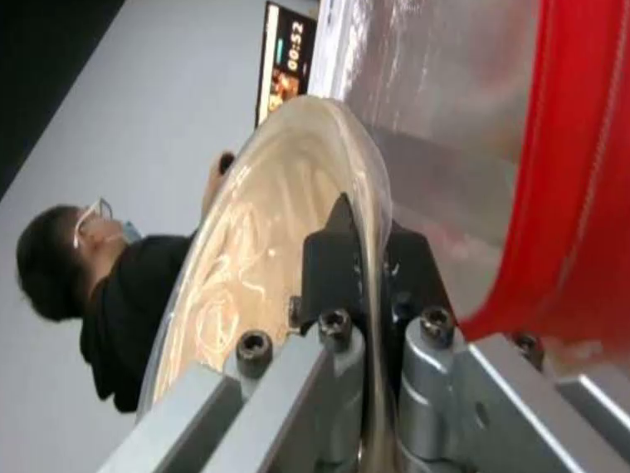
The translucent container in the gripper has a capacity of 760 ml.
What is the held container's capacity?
The held container's capacity is 760 ml.
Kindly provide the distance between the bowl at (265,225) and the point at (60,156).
about 3.77 m
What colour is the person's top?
The person's top is black.
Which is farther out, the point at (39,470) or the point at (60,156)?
the point at (60,156)
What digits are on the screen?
00:52
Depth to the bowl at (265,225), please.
about 0.19 m
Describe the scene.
A gripper holds the rim of a shiny, translucent bowl-like container next to a clear item with bright trim. In the background, a person wearing glasses is near a lit screen, and the view is turned sideways.
